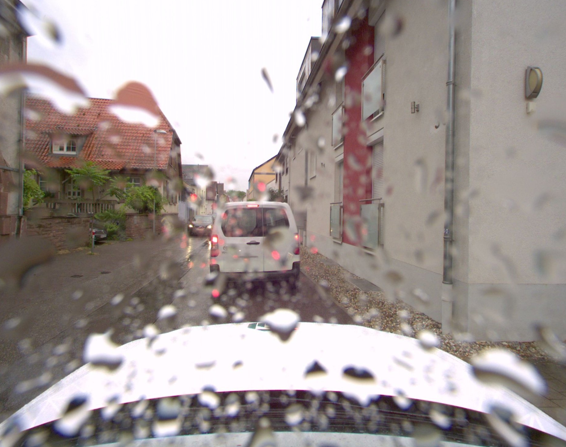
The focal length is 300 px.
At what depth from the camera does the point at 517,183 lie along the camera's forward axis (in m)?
3.89

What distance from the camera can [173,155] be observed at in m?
23.2

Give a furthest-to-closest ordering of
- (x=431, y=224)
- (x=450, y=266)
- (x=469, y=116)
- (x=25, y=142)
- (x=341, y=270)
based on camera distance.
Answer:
1. (x=25, y=142)
2. (x=341, y=270)
3. (x=431, y=224)
4. (x=450, y=266)
5. (x=469, y=116)

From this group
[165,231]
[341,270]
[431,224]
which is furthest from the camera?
[165,231]

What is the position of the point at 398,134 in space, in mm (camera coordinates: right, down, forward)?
(2077, -1602, 5425)

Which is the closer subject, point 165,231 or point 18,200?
point 18,200

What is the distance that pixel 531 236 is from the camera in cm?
392

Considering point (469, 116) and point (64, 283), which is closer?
point (469, 116)

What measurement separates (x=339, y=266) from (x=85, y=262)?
747 cm

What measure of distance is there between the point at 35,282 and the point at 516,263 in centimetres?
837

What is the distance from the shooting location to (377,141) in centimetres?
663

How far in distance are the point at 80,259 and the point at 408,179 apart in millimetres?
9452

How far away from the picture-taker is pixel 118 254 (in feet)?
34.0

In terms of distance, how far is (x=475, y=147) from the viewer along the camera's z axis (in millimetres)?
3806

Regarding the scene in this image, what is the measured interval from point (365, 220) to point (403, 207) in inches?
59.6

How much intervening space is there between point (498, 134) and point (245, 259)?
13.8 feet

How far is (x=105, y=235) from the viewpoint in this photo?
13347 mm

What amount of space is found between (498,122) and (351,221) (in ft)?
14.5

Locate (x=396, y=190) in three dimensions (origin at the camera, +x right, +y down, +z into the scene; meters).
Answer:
(2.07, -0.60, 5.55)

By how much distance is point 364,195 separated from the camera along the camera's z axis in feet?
23.1

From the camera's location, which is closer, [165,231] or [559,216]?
[559,216]

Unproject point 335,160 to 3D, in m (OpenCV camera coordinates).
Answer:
(1.64, -1.97, 9.38)

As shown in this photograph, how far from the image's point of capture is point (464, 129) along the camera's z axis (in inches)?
151
